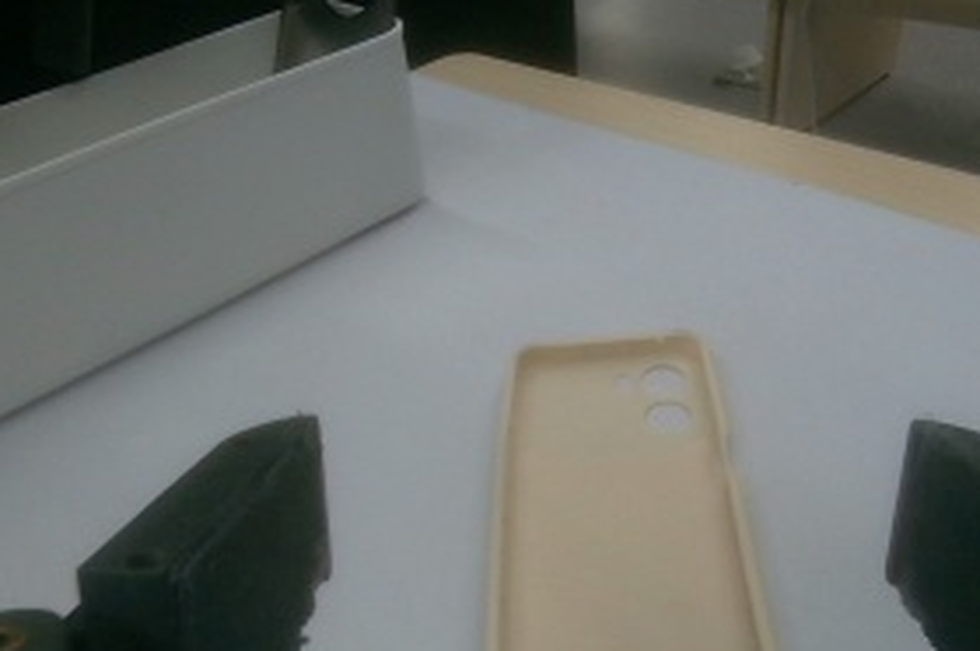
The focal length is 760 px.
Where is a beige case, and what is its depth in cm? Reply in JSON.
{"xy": [635, 547], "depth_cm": 24.9}
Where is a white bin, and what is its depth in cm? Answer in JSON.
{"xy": [117, 211], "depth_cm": 32.3}
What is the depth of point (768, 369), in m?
0.303
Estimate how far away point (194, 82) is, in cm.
40.5
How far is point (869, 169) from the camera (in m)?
0.448
